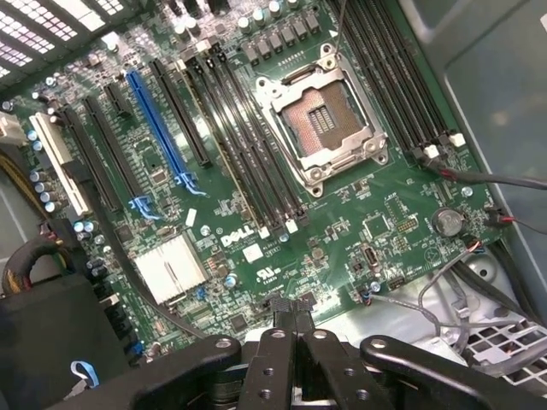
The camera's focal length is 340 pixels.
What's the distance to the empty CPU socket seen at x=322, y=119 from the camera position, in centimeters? 26.0 centimeters.
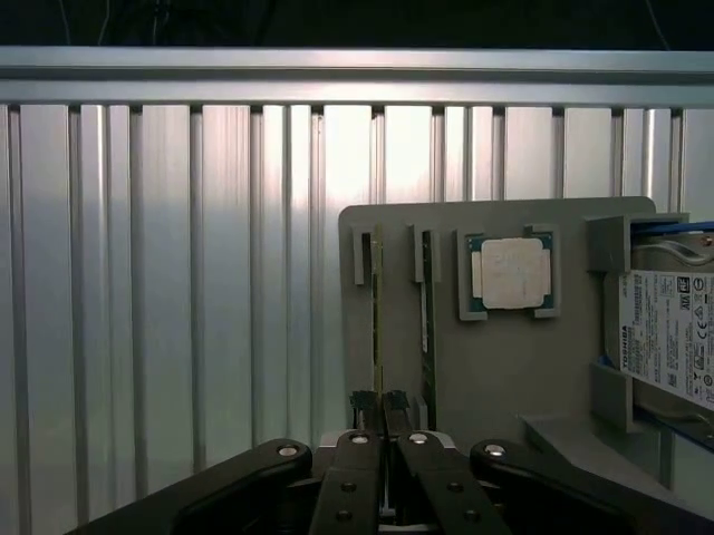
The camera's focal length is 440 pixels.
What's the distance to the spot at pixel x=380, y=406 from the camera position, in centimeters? 14.2 centimeters.
